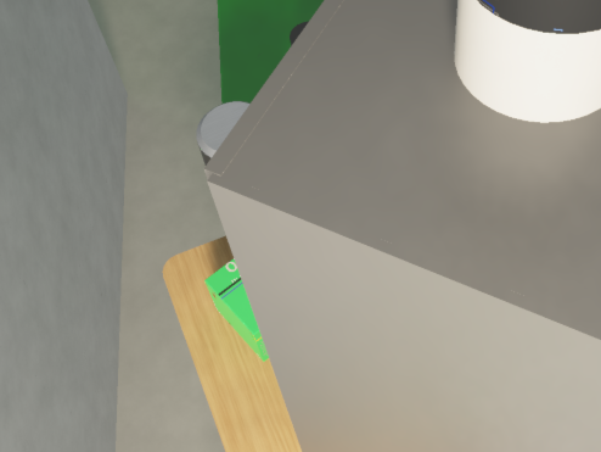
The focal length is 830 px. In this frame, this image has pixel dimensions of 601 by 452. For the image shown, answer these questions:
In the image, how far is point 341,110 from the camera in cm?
28.3

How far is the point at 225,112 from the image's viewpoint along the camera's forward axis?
0.584 meters

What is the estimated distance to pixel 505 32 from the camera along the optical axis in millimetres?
246

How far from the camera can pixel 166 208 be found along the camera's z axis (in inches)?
69.59

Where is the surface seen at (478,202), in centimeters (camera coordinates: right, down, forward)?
(5.6, -0.7, 25.7)

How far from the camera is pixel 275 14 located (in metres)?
0.825

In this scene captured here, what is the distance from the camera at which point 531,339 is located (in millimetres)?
249

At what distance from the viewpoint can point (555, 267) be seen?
24.2 cm

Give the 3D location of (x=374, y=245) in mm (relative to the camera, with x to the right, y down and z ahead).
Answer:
(23, 6, 253)

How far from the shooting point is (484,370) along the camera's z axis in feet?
0.934

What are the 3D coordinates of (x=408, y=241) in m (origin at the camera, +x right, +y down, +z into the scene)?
(0.033, 0.005, 0.253)

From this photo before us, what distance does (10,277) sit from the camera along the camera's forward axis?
113.9 cm
